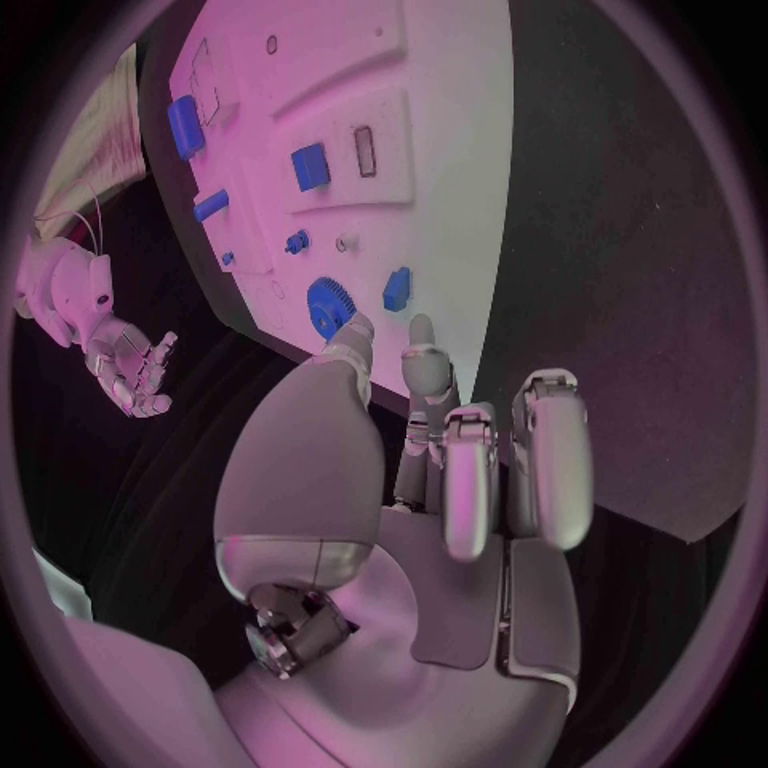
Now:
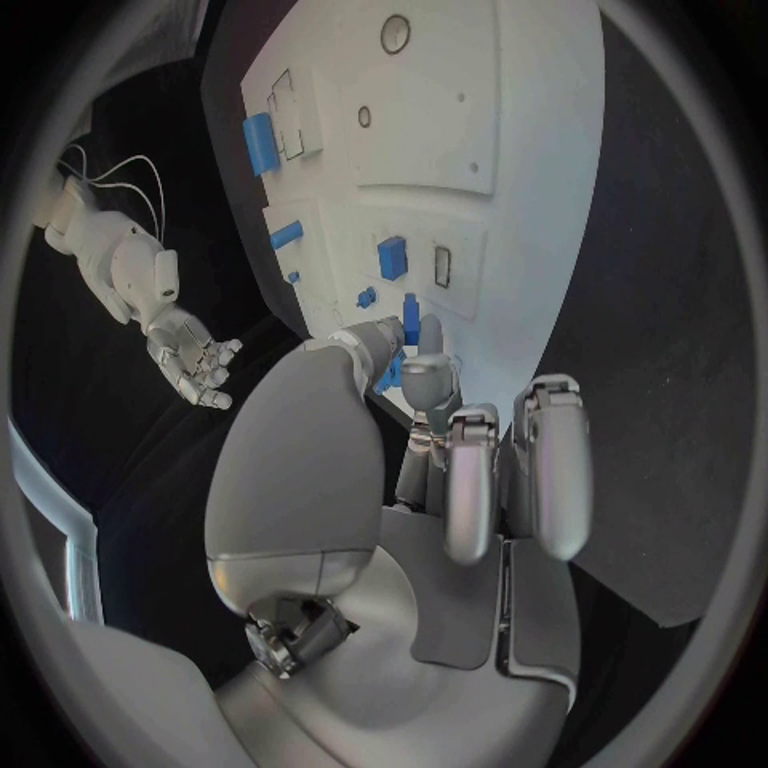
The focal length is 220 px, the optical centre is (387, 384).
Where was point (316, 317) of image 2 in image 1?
[258, 301]
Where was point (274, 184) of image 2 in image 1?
[201, 166]
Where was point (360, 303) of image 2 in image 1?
[289, 248]
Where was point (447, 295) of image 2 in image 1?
[376, 183]
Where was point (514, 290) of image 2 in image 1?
[450, 142]
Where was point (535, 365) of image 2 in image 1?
[497, 231]
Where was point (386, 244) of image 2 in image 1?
[301, 152]
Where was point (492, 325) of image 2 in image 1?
[435, 200]
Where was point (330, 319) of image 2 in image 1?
[270, 294]
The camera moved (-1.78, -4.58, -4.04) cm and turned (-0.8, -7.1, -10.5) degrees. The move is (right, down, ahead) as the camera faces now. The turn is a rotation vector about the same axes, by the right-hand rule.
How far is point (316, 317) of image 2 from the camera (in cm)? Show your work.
Same point in image 1: (258, 301)
Lens distortion: too large to triangulate
Depth by eye ≈ 37.8 cm
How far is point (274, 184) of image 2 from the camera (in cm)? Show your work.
Same point in image 1: (201, 166)
Lens distortion: too large to triangulate
Depth by eye ≈ 21.5 cm
